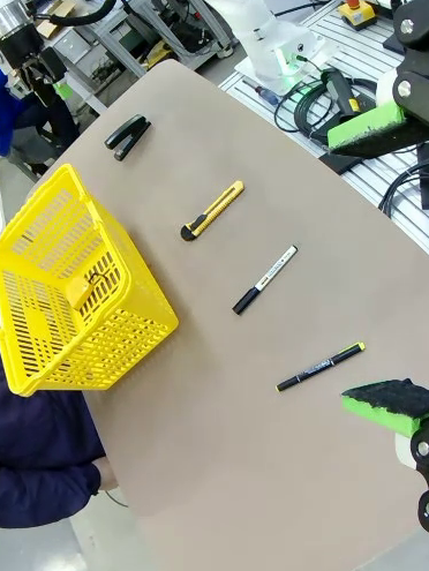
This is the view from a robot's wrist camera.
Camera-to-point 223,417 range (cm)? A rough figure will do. 59 cm
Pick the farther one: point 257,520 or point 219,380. Point 219,380
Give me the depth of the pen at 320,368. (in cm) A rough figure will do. 54 cm
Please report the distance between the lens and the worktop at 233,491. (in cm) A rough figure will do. 53 cm
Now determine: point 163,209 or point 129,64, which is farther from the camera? Point 129,64
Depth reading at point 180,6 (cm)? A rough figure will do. 224 cm
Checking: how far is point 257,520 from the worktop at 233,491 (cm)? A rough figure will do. 5 cm
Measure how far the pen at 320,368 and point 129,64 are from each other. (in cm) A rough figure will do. 231 cm
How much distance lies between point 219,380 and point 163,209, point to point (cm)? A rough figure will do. 37 cm
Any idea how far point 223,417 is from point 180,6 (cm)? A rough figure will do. 258 cm
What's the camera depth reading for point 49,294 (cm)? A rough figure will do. 80 cm
